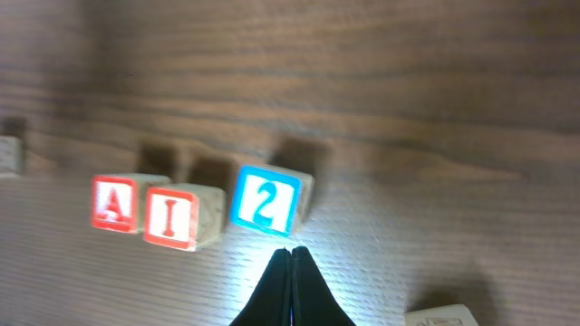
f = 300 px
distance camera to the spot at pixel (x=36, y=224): 9 in.
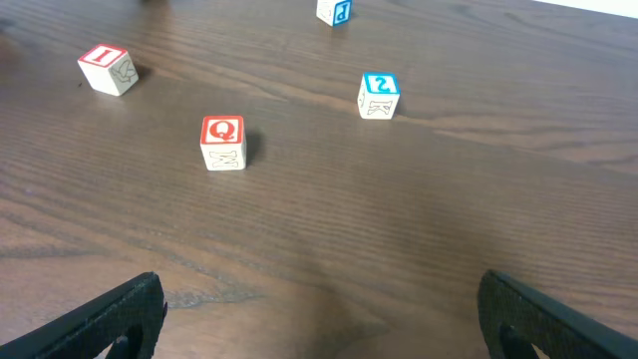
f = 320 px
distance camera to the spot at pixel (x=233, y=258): 8 in.
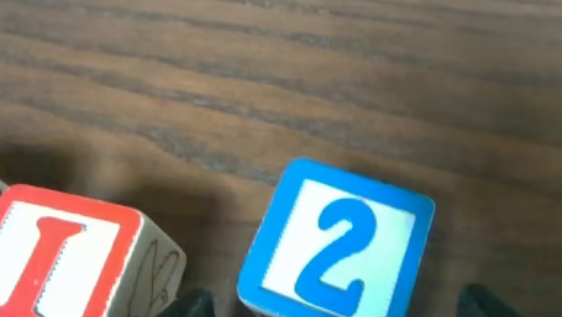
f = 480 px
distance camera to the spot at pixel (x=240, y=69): 6 in.
